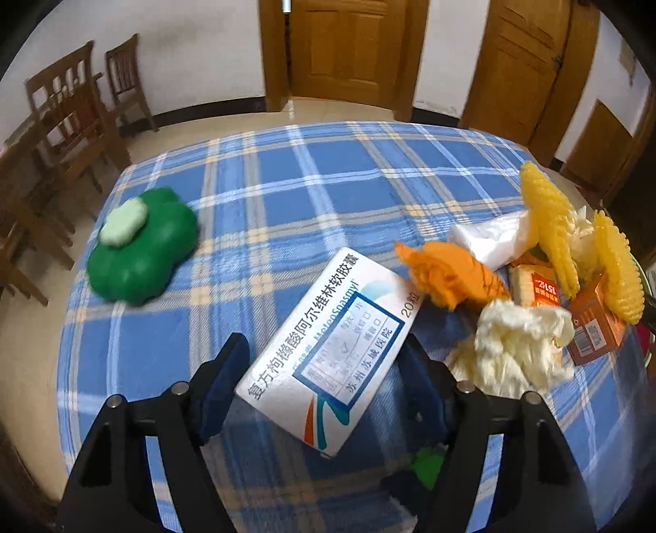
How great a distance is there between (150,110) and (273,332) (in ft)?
7.568

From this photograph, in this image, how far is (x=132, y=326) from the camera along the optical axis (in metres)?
0.123

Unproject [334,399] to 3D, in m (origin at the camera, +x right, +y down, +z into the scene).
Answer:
(0.004, 0.050, 0.089)

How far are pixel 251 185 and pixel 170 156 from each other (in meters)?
0.136

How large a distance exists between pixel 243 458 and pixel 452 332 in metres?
0.128

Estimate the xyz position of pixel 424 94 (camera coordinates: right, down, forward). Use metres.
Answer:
(0.646, -1.147, 1.252)

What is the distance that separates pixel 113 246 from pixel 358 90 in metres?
1.938

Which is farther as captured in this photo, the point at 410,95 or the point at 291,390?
the point at 410,95

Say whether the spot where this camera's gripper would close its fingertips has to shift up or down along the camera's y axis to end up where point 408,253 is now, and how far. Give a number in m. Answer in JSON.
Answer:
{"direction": "up", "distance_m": 0.043}

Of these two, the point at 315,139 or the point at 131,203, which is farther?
the point at 315,139

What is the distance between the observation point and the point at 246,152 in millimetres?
219

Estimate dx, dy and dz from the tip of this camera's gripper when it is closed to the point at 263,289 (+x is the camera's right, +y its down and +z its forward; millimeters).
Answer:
(-34, -24, 10)

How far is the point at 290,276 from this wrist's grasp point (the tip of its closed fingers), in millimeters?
40

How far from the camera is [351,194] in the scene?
184mm

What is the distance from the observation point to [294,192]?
0.606 feet

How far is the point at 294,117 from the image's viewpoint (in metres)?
1.430

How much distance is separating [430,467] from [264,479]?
0.247 ft

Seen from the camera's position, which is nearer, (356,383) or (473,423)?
(473,423)

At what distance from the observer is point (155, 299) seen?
0.436ft

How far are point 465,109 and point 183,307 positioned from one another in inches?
75.49

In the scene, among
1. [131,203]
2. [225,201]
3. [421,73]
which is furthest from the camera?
[421,73]

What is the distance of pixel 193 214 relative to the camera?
0.493 feet

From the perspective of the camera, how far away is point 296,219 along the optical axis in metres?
0.169

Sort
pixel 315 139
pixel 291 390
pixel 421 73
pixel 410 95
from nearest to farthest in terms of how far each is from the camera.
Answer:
pixel 291 390, pixel 315 139, pixel 421 73, pixel 410 95

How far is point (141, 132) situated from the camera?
1533mm

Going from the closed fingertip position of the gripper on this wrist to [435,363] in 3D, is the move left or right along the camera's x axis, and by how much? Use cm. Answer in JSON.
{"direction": "right", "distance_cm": 4.4}

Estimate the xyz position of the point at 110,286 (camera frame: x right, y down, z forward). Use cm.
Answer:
(-13.4, 1.0, 11.5)
